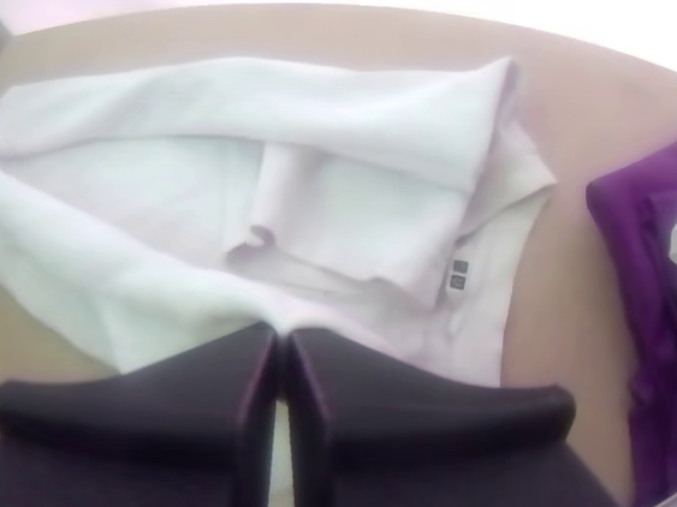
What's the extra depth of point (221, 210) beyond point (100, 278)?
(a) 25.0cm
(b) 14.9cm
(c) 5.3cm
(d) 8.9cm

d

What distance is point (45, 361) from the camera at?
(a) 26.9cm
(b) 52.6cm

a

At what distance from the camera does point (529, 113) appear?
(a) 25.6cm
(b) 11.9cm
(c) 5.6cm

a

